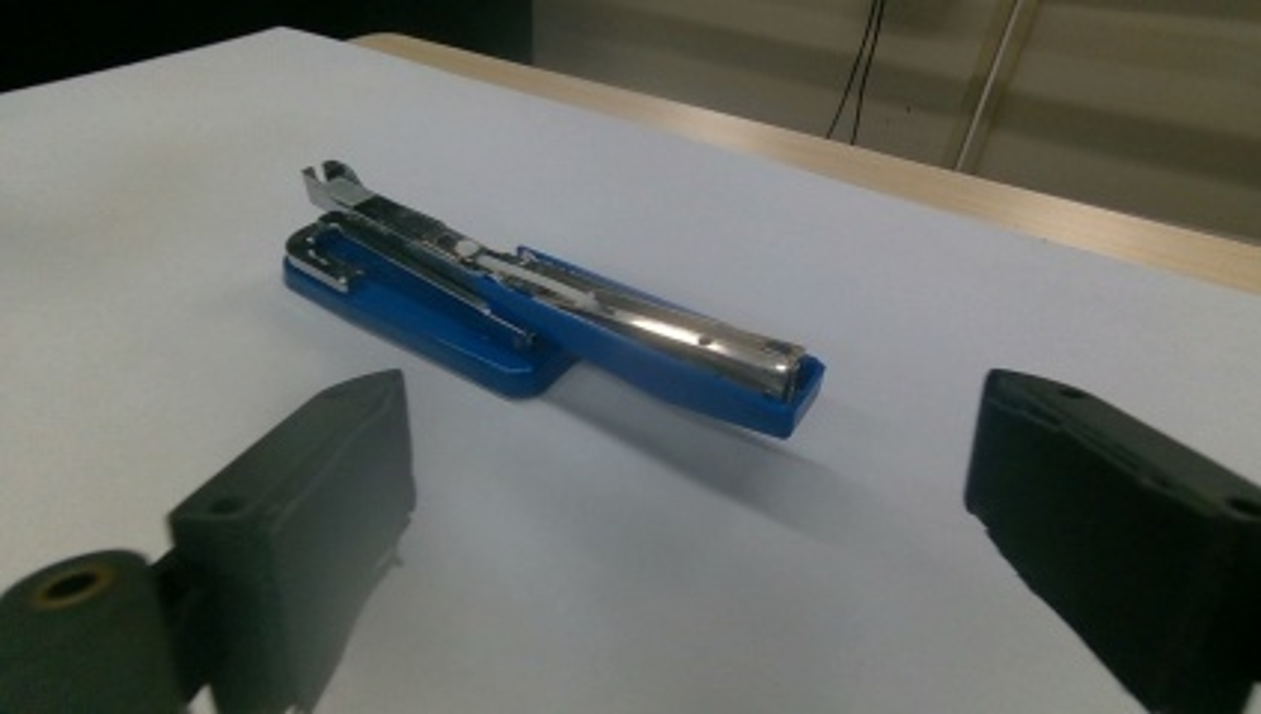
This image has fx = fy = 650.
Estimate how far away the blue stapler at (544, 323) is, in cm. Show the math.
Real size: about 4.6 cm
Opposite edges: (515, 396), (567, 266)
Size in pixels = sqrt((567 - 515)^2 + (396 - 266)^2) = 140 px
Distance = focal length * real size / size in pixels = 650 * 4.6 / 140 = 21.4 cm
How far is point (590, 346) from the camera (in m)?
0.197
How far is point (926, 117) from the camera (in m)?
1.286
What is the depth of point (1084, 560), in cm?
7.6
